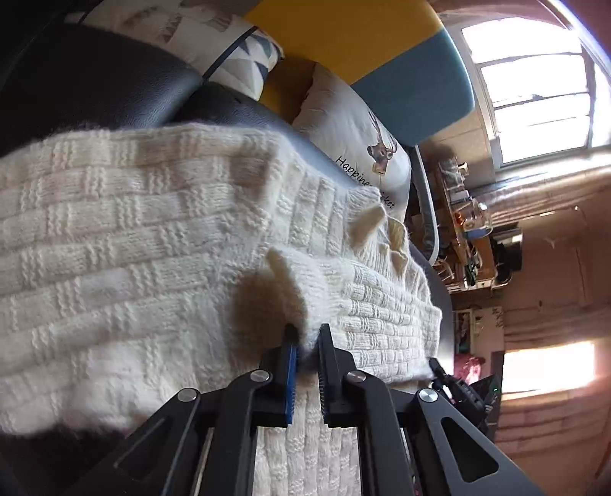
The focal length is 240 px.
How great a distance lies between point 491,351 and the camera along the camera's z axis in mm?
2011

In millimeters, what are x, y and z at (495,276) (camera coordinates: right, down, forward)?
(1790, 84, 1671)

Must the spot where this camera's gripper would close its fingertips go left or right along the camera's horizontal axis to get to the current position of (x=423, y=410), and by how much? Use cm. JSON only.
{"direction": "right", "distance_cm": 3.7}

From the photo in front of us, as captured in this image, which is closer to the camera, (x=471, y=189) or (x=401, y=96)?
(x=401, y=96)

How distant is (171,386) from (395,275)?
274 millimetres

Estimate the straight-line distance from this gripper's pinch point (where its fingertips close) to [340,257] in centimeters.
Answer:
8.7

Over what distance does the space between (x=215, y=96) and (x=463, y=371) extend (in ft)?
6.287

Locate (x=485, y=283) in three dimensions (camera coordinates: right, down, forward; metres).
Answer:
(1.768, 0.159, 1.799)

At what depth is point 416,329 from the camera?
1.009 feet

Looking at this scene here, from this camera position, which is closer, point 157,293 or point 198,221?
point 157,293

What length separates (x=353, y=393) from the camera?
72 millimetres

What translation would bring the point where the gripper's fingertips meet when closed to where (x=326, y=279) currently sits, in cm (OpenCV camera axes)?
(1.4, -2.7, 2.7)

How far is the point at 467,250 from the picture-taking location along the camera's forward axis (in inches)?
58.44

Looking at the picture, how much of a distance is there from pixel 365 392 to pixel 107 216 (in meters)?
0.123

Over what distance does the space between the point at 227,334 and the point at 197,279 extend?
0.031m

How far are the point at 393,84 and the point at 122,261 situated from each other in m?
0.805

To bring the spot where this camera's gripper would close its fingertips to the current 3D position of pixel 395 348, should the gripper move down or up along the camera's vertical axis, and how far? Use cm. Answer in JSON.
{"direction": "down", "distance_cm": 5.7}

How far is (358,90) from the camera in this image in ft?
1.823

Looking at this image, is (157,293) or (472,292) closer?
(157,293)

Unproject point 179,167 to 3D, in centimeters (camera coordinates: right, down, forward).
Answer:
(-6.4, -5.1, 10.0)

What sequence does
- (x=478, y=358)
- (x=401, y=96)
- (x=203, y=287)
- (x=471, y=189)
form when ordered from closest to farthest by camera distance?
(x=203, y=287)
(x=401, y=96)
(x=471, y=189)
(x=478, y=358)

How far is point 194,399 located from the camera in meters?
0.062

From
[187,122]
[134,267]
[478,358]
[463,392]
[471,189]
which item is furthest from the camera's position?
[478,358]

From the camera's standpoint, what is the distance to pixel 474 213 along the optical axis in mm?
1110

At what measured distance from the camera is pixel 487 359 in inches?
78.87

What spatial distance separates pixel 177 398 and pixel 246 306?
66 mm

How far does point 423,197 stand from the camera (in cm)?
71.7
